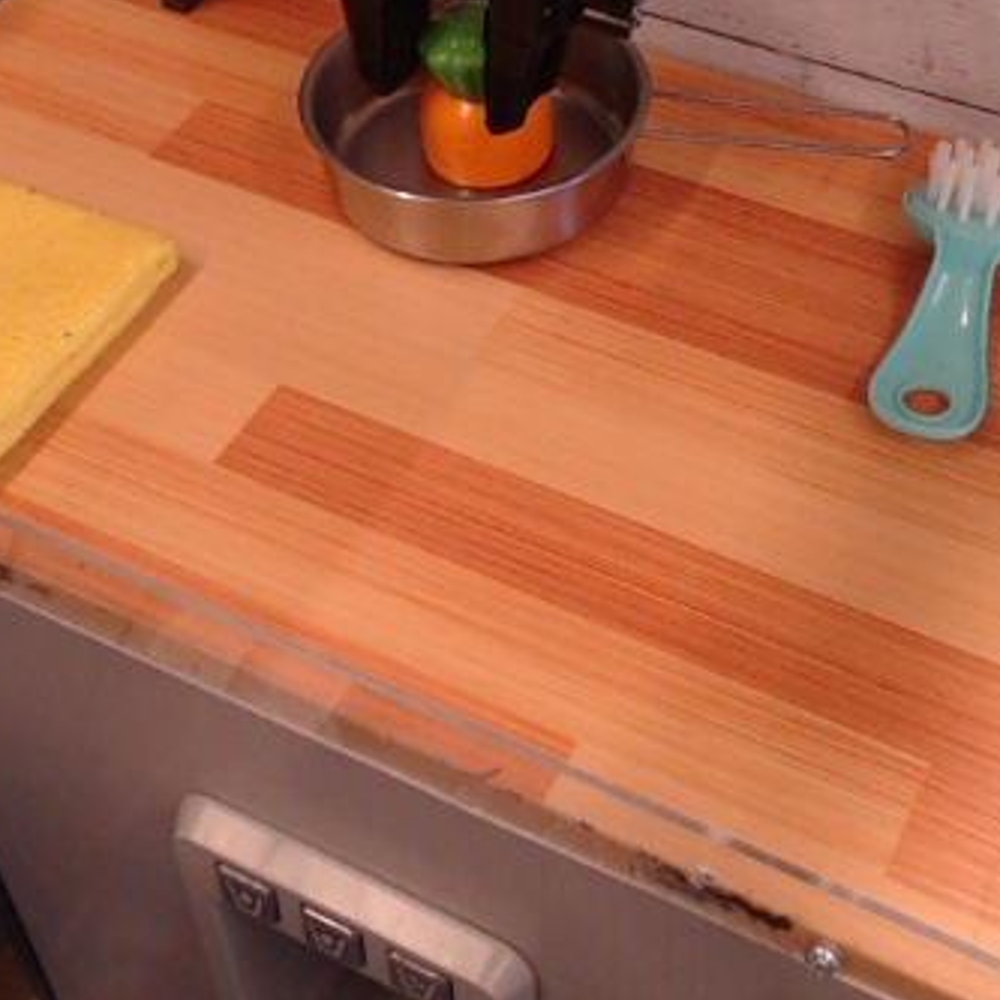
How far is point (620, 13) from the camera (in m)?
0.461
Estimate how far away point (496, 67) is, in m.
0.478
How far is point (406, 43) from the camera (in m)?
0.507
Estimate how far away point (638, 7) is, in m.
0.464
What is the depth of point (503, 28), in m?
0.468
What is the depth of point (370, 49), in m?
0.494
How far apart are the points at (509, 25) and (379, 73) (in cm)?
4.9
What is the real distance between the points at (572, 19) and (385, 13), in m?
0.053
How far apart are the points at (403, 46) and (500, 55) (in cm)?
4.2
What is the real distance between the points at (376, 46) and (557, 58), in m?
0.049
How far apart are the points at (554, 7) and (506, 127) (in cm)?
4.1
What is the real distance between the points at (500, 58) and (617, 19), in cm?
3.4
